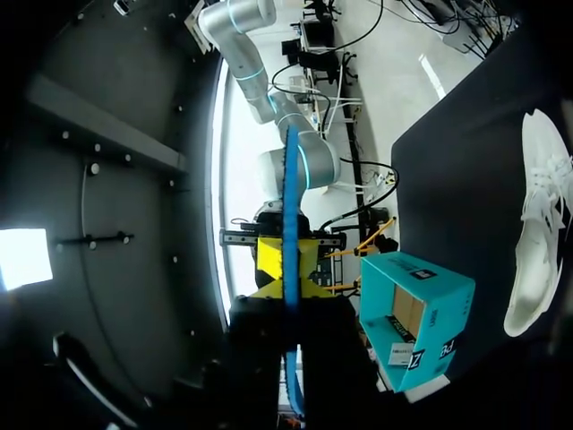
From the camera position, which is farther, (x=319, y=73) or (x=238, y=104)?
(x=238, y=104)

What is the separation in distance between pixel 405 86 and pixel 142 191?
11.949 feet

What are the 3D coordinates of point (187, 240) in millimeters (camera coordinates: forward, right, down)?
(3010, -1862, 541)

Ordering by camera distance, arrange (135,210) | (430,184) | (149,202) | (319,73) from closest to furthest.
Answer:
(430,184), (135,210), (149,202), (319,73)

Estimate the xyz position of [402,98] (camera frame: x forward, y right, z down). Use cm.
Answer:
(139.6, 111.6, -112.4)

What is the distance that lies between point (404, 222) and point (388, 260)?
0.16 m

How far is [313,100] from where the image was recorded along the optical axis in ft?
8.99

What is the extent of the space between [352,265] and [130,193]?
12.234 feet

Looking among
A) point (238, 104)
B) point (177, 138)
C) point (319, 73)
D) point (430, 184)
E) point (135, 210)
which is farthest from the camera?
point (238, 104)

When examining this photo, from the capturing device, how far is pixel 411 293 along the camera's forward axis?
281 millimetres

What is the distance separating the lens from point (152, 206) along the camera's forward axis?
2466mm

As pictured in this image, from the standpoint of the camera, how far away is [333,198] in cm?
313.8

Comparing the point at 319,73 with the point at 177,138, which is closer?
the point at 319,73

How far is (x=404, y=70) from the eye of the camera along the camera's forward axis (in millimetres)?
1174

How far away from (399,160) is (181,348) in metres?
4.09

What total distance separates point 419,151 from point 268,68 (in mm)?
3993

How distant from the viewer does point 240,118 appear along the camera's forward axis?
3252 millimetres

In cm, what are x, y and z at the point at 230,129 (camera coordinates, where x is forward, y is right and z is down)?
(326.1, -115.9, -155.5)

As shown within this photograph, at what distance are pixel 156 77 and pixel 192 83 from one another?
3.426ft

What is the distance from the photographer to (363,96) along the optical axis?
2.31m

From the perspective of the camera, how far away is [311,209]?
10.340ft

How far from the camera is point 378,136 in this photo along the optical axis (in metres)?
2.20

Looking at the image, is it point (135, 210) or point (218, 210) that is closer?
point (135, 210)
